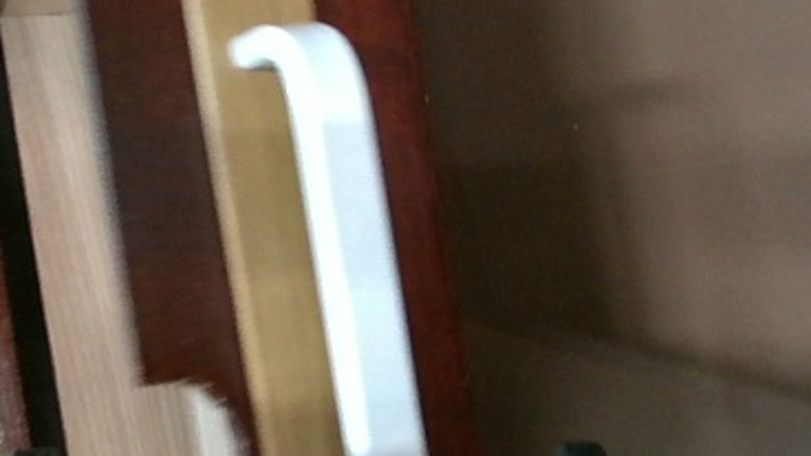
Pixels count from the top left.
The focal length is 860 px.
Centering the tool tip on the pale wood strip at (252, 267) calls for a sideways translation of 1.0 cm left.
The TCP must translate sideways to align with the white bar handle at (340, 223), by 0.7 cm right.
The depth of the pale wood strip at (252, 267) is 16.7 cm.
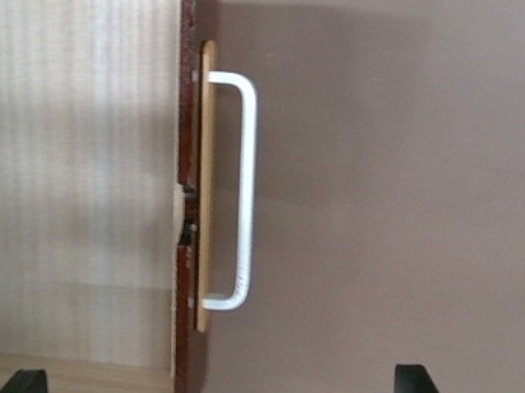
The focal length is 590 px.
Centering the tool tip on the white bar handle at (245, 191) calls for a sideways translation of 0.2 cm right.
The depth of the white bar handle at (245, 191) is 42.2 cm.
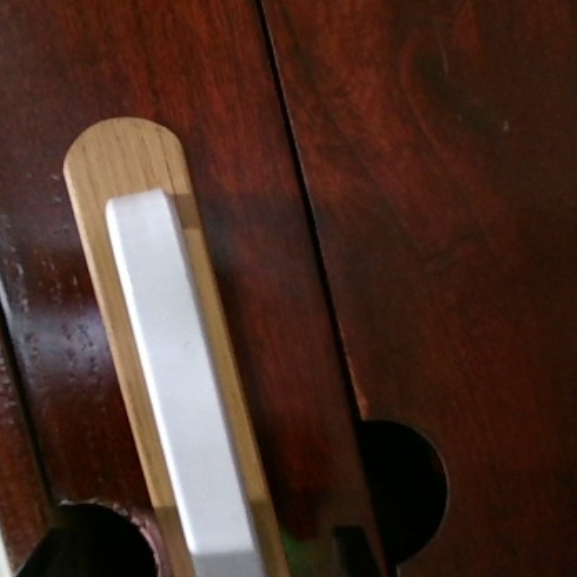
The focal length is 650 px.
The depth of the handle at (192, 454) is 13.3 cm.
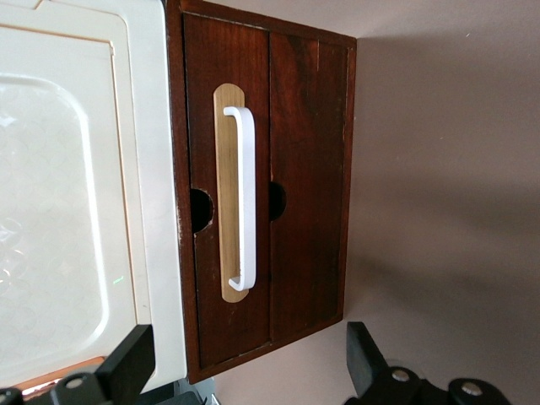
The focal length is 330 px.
The depth of the white bar handle at (242, 197) is 27.7 cm.
